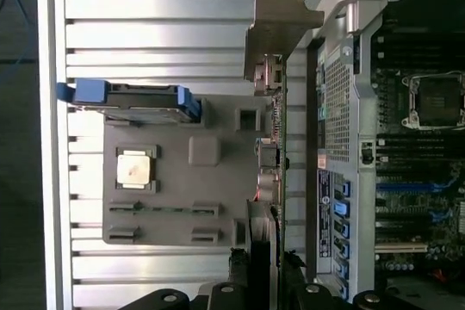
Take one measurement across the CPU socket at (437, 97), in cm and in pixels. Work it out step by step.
Physical size ≈ 7.3 cm
Endpoints: (437, 74), (437, 128)
Size in pixels = 128 - 74 = 54 px
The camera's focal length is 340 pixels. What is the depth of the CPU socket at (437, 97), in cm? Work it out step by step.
Distance = focal length * physical size / size in pixels = 340 * 7.3 / 54 = 46.0 cm
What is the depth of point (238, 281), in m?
0.118
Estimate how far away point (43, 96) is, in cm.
46.4
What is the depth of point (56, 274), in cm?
47.3
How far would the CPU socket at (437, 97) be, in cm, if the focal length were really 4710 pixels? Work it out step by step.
Distance = focal length * physical size / size in pixels = 4710 * 7.3 / 54 = 636.7 cm
